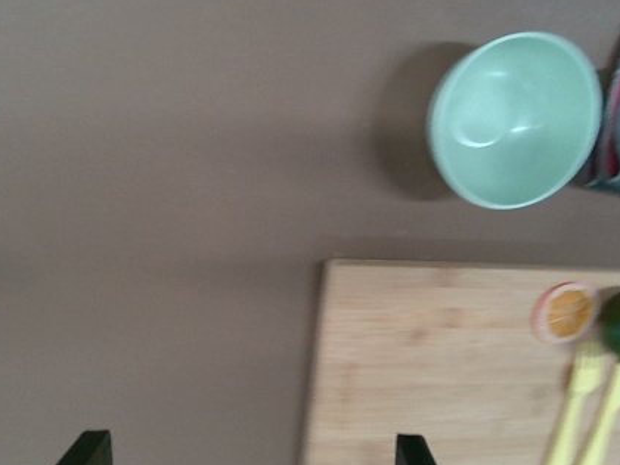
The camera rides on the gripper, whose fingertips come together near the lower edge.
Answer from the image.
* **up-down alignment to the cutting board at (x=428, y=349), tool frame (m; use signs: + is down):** 0.064
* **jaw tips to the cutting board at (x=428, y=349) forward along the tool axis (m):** 0.316
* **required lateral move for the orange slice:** right
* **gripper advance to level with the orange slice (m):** 0.322
